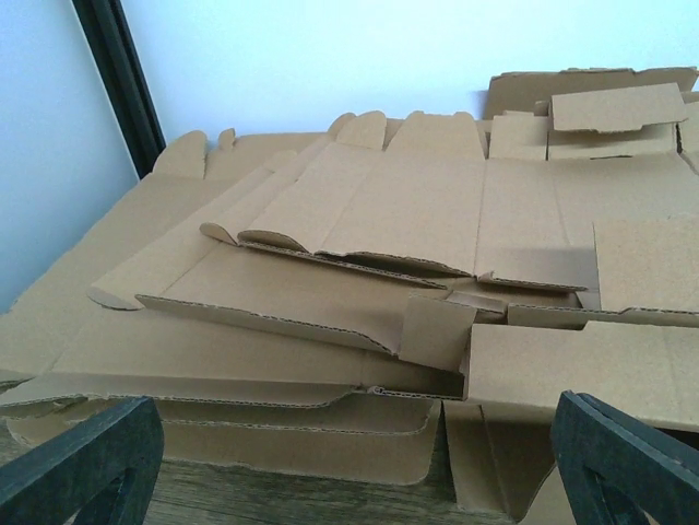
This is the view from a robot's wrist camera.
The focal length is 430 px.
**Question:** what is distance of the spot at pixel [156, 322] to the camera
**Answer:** The camera is 0.240 metres from the spot at pixel [156, 322].

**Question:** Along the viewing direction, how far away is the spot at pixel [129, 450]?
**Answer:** The depth is 0.084 metres.

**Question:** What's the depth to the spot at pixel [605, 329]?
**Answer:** Looks like 0.148 metres.

